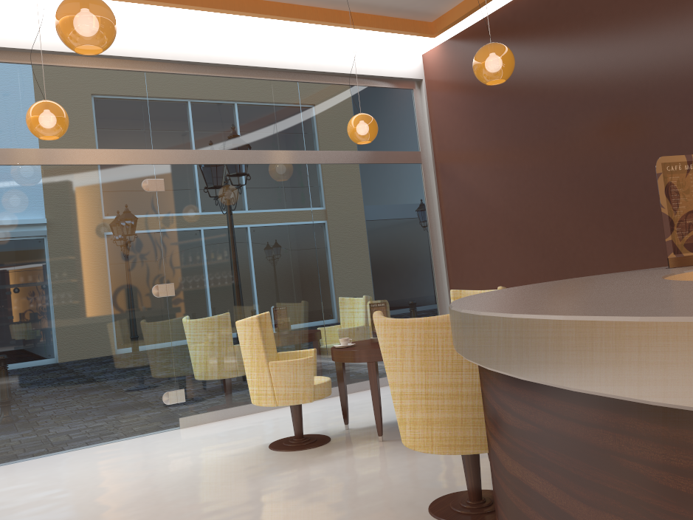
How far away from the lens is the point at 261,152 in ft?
22.1

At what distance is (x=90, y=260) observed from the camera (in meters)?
5.81

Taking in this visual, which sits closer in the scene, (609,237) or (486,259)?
(609,237)

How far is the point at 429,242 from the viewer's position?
25.5 feet

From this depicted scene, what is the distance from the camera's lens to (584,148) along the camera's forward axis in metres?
5.90

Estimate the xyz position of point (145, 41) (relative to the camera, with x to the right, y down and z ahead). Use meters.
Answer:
(-1.90, -2.07, 6.15)

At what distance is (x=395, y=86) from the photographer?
303 inches

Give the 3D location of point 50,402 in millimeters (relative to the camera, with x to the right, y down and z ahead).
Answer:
(-2526, 1213, 5552)

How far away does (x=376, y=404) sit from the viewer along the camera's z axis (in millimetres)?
4802

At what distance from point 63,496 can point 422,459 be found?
2.35m

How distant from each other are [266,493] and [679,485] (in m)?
3.39

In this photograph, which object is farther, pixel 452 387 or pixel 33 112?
pixel 33 112

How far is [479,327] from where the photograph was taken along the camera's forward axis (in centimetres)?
115

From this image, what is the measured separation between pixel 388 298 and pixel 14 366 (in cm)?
383

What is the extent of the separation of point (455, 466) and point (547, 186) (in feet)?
10.8

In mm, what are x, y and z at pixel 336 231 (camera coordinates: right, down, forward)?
(-113, -310, 7129)

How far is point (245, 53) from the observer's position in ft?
21.9

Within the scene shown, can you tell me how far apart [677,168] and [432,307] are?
17.5ft

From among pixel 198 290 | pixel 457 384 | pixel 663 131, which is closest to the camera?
pixel 457 384

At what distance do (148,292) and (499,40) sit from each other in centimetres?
432

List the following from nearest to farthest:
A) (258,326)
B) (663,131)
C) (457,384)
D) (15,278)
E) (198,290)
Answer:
(457,384) < (258,326) < (663,131) < (15,278) < (198,290)

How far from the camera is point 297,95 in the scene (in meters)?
7.03

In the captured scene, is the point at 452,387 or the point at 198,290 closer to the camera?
the point at 452,387
